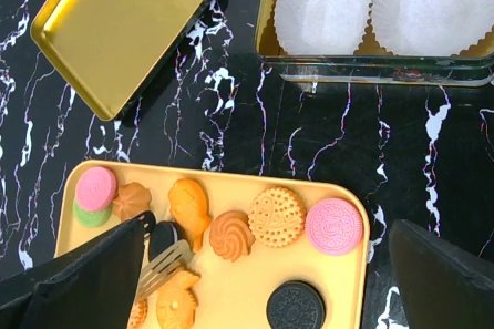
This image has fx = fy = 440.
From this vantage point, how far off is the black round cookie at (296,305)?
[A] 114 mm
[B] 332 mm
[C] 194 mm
B

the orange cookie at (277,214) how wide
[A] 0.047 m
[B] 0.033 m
A

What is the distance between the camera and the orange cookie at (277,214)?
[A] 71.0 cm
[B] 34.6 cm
B

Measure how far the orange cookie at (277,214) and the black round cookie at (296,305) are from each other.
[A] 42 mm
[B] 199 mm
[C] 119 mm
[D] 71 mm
D

